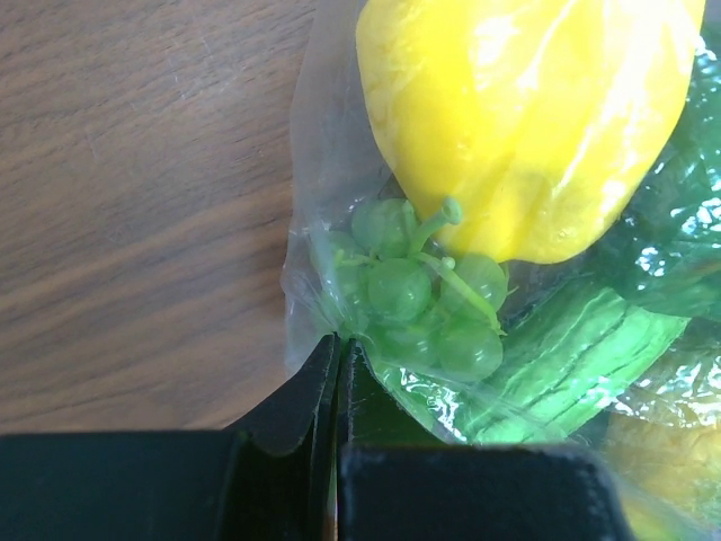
Query: Compute the depth of the yellow pepper @ (530, 113) in camera coordinates.
Result: 11.2 cm
Query: Compute the depth of the cucumber @ (563, 361) in camera coordinates.
Result: 16.3 cm
Query: Compute the depth of the spot at pixel (17, 138) in camera coordinates.
Result: 14.8 cm
Query: Compute the depth of the spot at pixel (162, 73) in camera coordinates.
Result: 14.5 cm
Query: Compute the depth of the spot at pixel (601, 30) in camera coordinates.
Result: 10.5 cm
